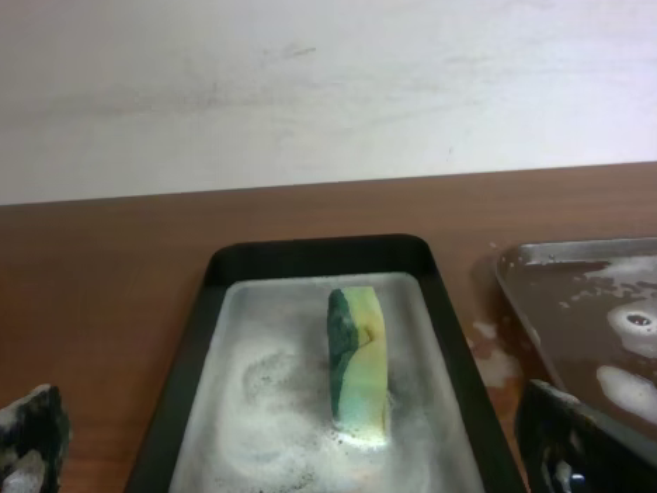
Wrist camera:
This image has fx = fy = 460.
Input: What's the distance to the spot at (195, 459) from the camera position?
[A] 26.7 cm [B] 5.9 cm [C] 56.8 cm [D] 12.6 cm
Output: A
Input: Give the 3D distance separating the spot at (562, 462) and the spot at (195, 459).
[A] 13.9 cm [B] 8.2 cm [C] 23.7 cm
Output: C
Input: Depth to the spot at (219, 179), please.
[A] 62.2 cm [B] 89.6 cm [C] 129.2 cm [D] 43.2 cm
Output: A
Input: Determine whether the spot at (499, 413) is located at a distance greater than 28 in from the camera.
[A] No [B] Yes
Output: A
